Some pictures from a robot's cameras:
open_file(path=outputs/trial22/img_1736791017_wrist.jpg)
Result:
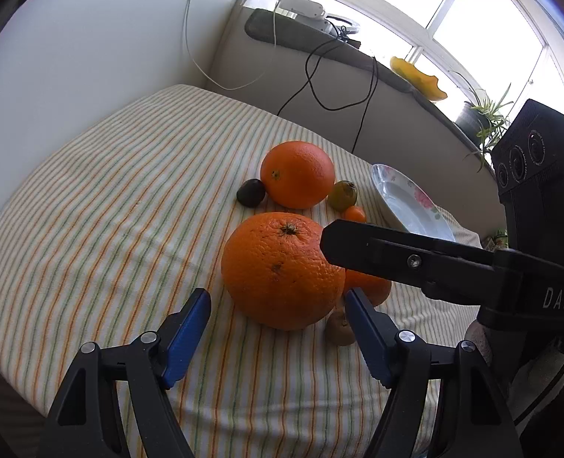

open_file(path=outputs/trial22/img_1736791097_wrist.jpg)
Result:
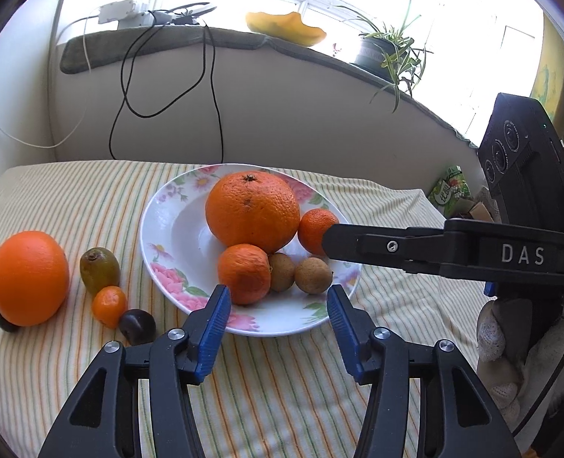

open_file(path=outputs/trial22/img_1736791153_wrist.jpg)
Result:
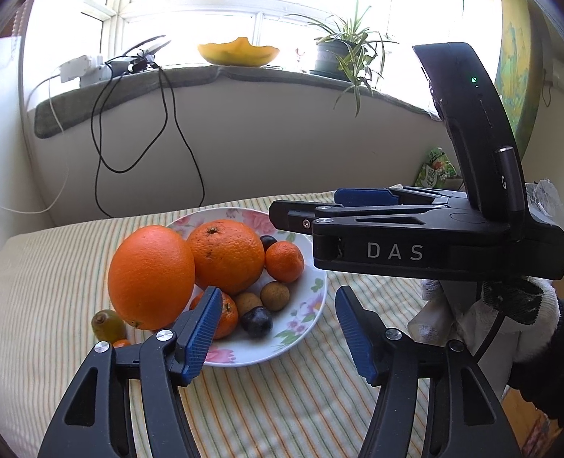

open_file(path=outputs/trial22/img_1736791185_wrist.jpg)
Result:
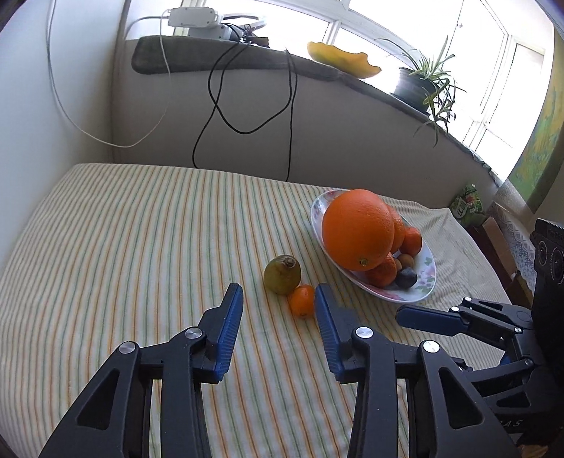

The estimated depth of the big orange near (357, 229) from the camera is 0.17 m.
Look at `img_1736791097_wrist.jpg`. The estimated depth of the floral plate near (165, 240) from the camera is 0.15 m.
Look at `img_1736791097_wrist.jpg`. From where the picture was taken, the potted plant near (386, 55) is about 0.30 m away.
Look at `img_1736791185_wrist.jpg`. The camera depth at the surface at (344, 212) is 0.18 m.
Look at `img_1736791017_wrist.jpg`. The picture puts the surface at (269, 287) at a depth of 0.10 m.
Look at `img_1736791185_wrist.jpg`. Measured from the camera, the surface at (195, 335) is 0.08 m away.
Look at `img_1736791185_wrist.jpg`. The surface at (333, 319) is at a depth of 0.09 m.
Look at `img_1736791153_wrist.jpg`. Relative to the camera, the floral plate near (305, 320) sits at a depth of 0.17 m.
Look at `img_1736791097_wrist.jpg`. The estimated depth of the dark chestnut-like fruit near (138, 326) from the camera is 0.11 m.
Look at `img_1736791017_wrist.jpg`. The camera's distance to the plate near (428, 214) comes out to 0.33 m.
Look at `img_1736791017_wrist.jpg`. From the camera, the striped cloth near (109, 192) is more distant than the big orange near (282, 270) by 0.04 m.
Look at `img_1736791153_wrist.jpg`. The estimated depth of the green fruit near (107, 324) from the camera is 0.14 m.
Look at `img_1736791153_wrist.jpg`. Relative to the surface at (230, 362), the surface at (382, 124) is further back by 0.41 m.
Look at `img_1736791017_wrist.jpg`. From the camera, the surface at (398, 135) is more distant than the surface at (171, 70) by 0.23 m.
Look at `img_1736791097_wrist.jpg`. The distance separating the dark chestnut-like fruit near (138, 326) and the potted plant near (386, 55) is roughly 0.51 m.
